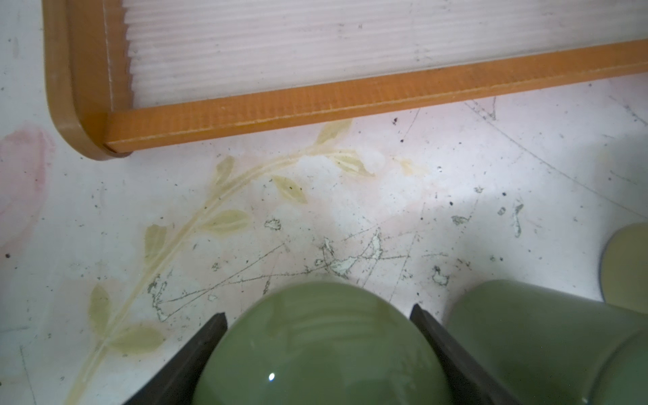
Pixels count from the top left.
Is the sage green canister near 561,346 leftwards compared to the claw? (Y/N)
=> N
